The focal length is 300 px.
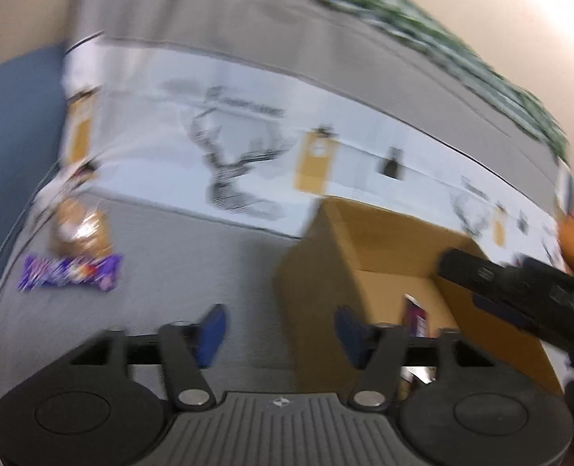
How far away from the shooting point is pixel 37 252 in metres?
0.24

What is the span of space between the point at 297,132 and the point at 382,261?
269 mm

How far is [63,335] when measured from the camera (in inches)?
7.74

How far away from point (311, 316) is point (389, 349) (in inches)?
7.32

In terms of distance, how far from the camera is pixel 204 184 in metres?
0.45

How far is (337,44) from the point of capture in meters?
0.47

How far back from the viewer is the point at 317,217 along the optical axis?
288 mm

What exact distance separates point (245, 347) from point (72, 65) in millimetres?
434

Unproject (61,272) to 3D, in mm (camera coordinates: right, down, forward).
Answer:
(-215, 36, 224)

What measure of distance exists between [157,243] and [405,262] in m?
0.34

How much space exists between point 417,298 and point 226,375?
305 millimetres

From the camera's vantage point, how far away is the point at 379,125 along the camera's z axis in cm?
55.1

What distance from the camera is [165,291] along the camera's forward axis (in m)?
0.28

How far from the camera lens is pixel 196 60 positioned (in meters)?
0.42

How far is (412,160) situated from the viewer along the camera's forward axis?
1.961ft

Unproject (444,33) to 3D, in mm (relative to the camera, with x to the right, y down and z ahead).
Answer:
(369, -469, 509)

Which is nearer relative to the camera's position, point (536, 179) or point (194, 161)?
point (194, 161)

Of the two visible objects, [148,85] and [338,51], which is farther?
[338,51]

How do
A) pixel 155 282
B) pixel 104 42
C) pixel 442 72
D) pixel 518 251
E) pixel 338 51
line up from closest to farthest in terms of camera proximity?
1. pixel 155 282
2. pixel 104 42
3. pixel 338 51
4. pixel 442 72
5. pixel 518 251

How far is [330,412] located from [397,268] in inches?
15.69

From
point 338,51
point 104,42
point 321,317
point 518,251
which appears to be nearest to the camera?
point 321,317

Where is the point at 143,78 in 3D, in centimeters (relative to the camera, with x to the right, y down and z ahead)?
(-23.4, -25.5, 40.0)
